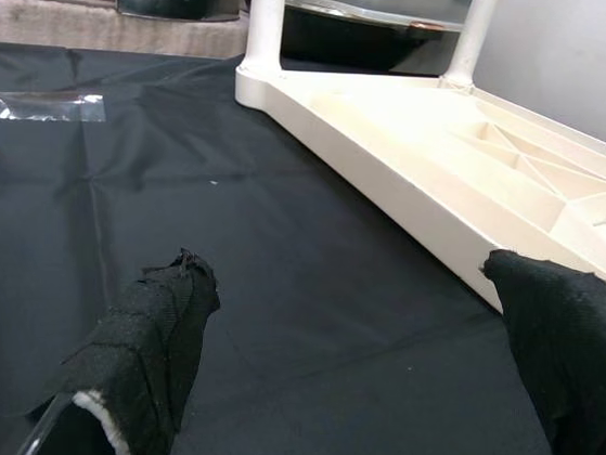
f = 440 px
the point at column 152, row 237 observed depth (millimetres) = 257
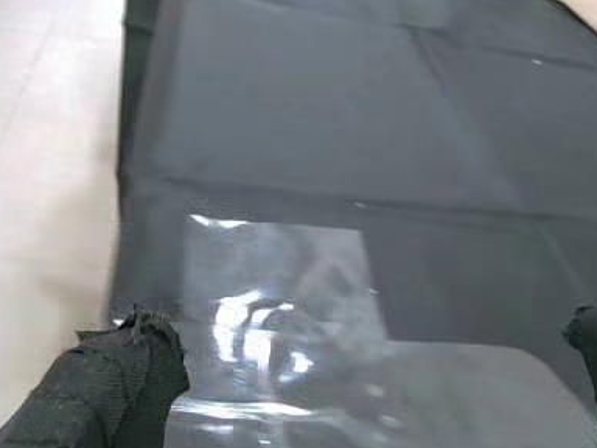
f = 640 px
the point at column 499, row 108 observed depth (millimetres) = 332
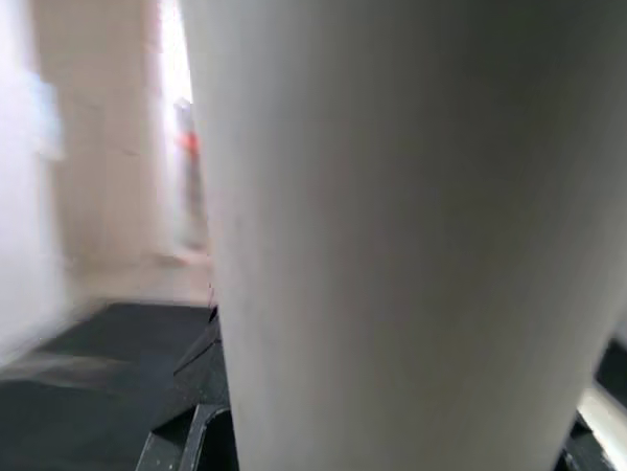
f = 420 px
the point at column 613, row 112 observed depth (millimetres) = 42
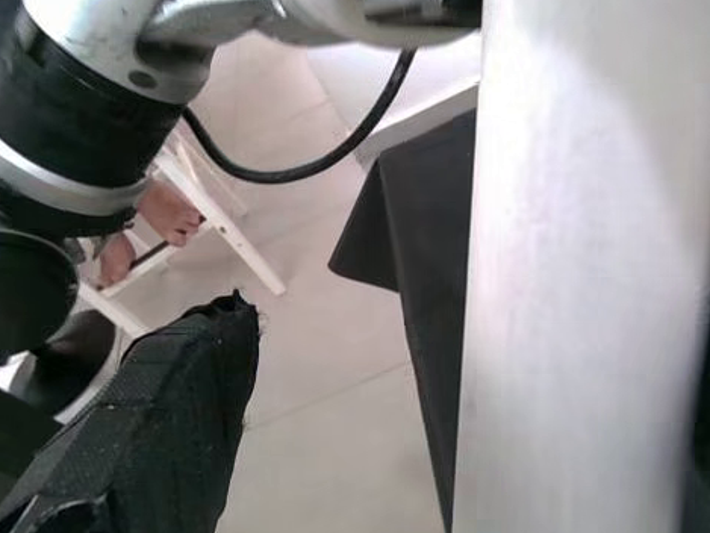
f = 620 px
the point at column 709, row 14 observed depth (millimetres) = 65
